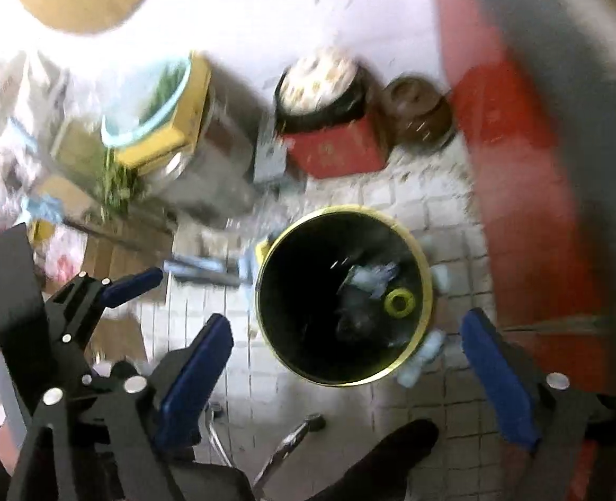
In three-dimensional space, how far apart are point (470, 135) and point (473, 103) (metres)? 0.129 metres.
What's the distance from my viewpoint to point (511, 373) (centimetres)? 7.1 centimetres.
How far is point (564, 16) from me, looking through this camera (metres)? 0.121 metres.
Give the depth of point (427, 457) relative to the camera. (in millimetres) 707 millimetres.
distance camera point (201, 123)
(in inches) 31.2 inches.
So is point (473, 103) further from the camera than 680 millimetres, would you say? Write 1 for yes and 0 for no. 0
